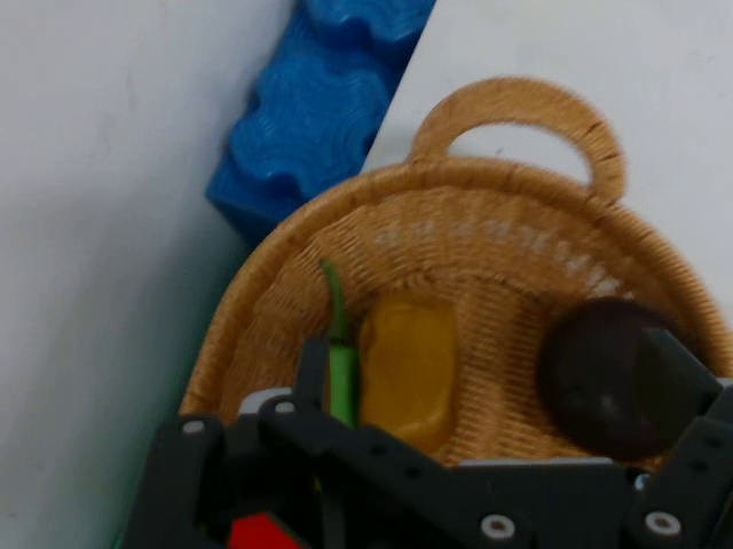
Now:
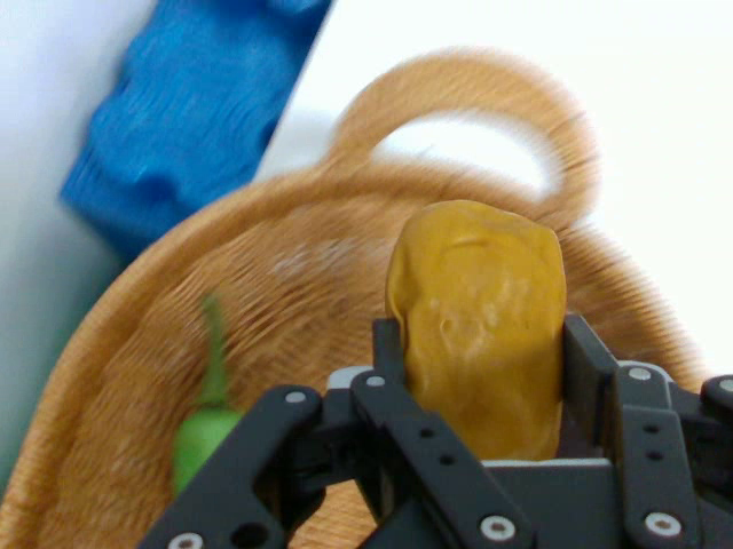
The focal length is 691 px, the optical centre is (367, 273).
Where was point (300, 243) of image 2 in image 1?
[393, 222]
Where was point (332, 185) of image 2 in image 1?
[417, 177]
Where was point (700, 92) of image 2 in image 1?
out of view
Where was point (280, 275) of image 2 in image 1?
[377, 247]
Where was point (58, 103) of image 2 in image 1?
[208, 121]
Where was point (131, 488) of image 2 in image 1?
hidden
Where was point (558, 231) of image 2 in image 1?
[598, 210]
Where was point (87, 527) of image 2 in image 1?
hidden
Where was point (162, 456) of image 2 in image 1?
[289, 381]
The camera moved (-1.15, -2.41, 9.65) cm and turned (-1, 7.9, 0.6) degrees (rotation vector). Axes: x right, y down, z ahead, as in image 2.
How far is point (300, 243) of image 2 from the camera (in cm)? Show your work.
Match in image 1: (393, 222)
Lens distortion: small
Without the rotation = (393, 222) rotated by (1, -7.9, -0.6) degrees = (297, 210)
Disparity in y = 210 - 243 = -33 px
Pixels from centre = 210 - 273 = -63 px
Depth = (focal length * move down - pixels from centre * move ahead) / disparity = (691 * (-2.41) - (-63) * 9.65) / (-33) = (-1665.31 - (-607.95)) / (-33) = -1057.36 / (-33) = 32.0 cm
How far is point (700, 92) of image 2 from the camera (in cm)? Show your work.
Match in image 1: out of view, so can't triangulate
Depth ≈ 40.6 cm
